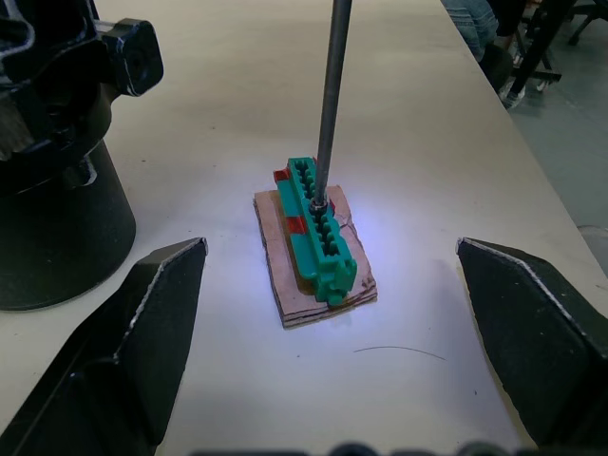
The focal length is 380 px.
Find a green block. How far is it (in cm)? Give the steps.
Position in the image: (326, 263)
Opposite edges: (291, 241), (336, 222)
Apparent size = sqrt((336 - 291)^2 + (241 - 222)^2) = 49 px
Actual size ≈ 1.3 cm
Distance from the camera = focal length * actual size / apparent size = 380 * 1.3 / 49 = 10.1 cm
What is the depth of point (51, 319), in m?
0.10
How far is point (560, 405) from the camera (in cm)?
6.3
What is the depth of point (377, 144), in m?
0.15
